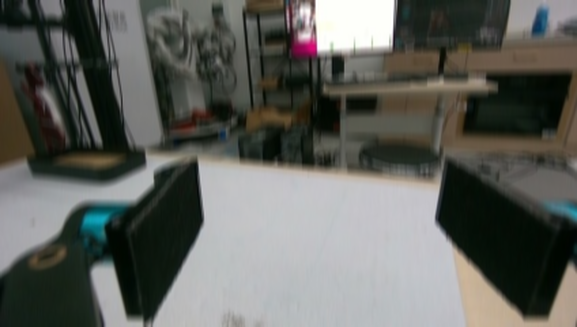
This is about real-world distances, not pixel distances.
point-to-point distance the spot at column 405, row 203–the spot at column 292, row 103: 310 cm
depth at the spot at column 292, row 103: 339 cm
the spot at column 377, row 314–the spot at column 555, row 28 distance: 318 cm
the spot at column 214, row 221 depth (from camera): 36 cm
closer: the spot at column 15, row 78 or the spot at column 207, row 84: The spot at column 15, row 78
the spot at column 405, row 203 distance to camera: 38 cm
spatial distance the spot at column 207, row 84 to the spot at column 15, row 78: 199 cm
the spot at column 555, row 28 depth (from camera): 234 cm
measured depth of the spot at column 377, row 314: 22 cm
